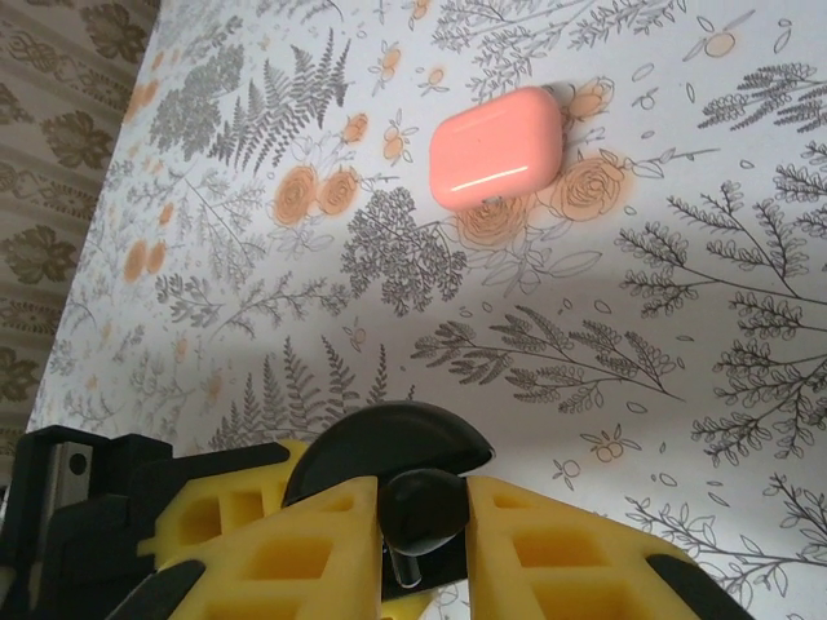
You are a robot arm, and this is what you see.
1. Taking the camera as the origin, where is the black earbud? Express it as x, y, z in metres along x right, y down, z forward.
0.001, 0.033, 0.082
